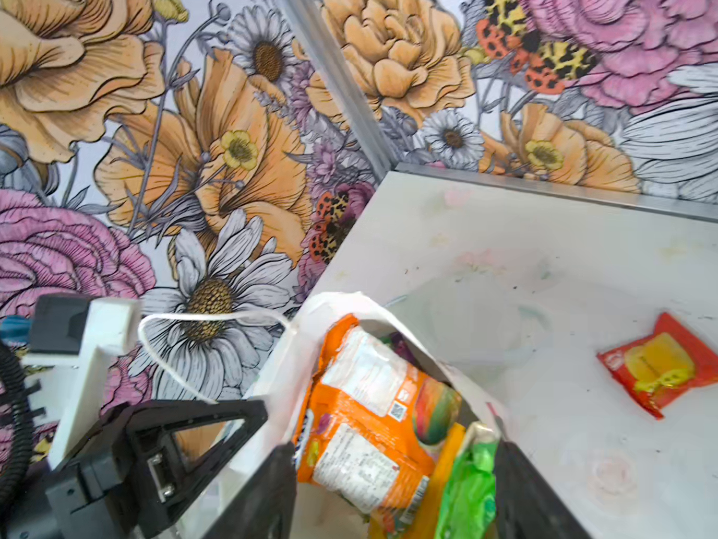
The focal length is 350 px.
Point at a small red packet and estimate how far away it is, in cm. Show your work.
Location: (662, 364)
Edges: (627, 391), (704, 343)
Size in pixels = sqrt((704 - 627)**2 + (391 - 343)**2) = 91 px
Actual size ~ 9.3 cm
Distance = focal length * actual size / size in pixels = 350 * 9.3 / 91 = 35.8 cm
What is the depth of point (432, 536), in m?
0.263
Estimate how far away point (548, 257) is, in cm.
51.5
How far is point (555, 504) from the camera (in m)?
0.070
